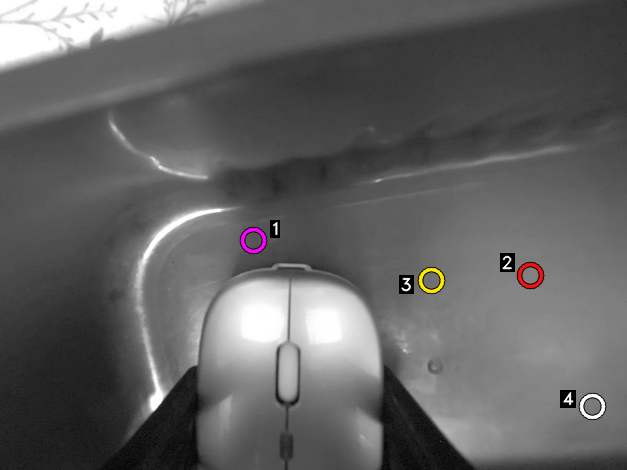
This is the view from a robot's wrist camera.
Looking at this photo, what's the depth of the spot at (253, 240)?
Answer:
8.9 centimetres or so.
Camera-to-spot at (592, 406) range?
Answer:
It's 10.1 centimetres away.
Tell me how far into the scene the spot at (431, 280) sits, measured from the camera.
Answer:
9.2 centimetres, roughly.
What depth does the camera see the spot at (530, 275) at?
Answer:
It's roughly 9.2 centimetres from the lens.
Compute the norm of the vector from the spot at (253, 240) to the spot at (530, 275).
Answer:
Just about 9.2 centimetres.
